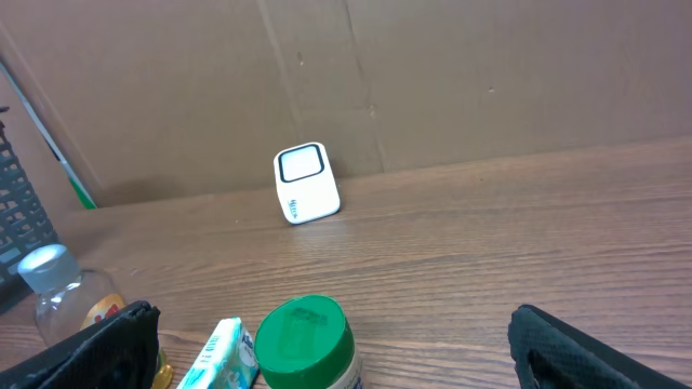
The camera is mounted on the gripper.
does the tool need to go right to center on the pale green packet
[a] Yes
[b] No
b
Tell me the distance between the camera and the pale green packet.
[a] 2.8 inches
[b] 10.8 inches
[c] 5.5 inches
b
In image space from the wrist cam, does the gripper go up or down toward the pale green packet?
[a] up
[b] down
b
